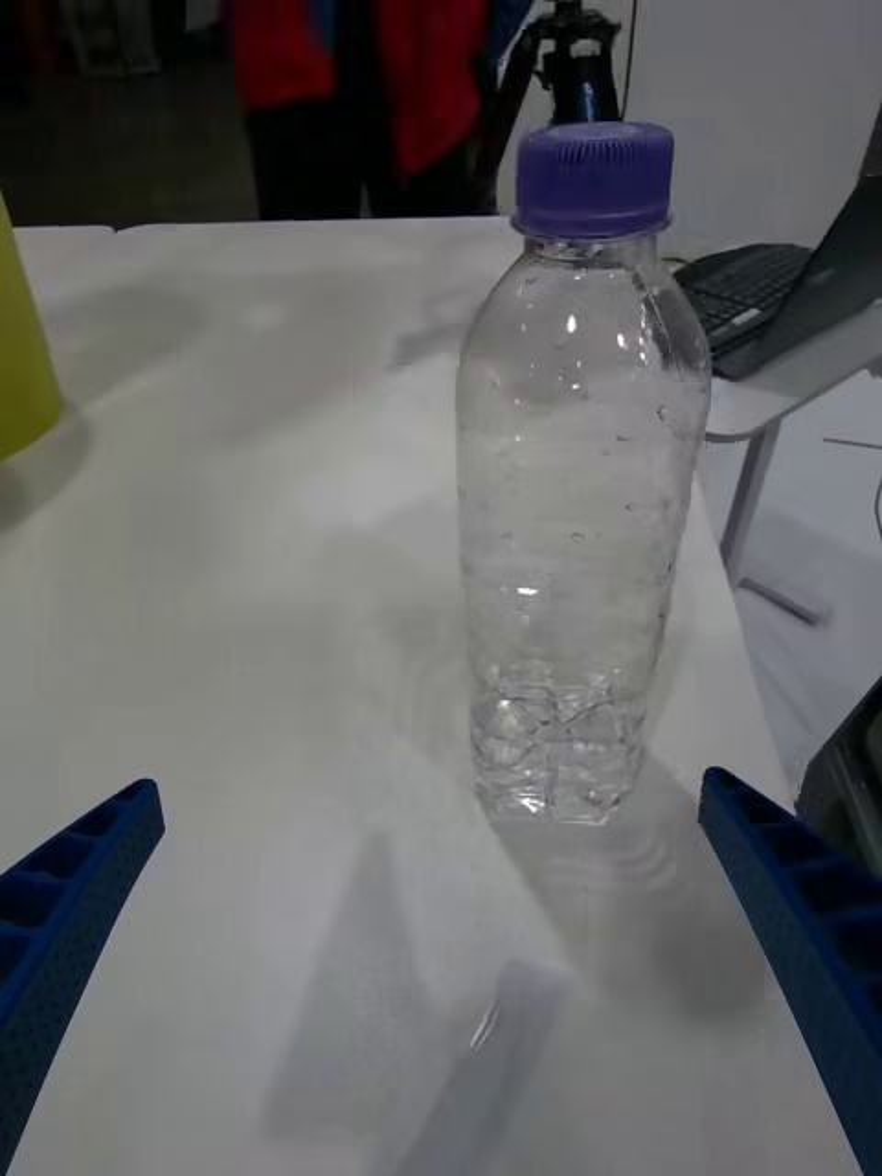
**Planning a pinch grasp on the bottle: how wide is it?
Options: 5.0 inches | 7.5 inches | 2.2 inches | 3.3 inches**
2.2 inches

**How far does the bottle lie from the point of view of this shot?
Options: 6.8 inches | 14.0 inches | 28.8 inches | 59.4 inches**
6.8 inches

